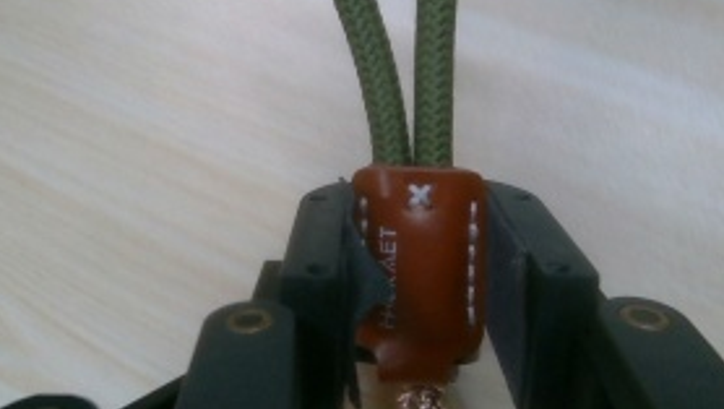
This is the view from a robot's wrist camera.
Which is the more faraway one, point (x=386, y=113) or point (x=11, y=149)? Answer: point (x=11, y=149)
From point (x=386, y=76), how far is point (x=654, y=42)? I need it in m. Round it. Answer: about 0.10 m
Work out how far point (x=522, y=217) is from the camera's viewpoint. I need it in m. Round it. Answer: about 0.08 m
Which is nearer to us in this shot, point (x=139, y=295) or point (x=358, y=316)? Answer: point (x=358, y=316)
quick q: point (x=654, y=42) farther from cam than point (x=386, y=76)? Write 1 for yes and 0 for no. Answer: 1
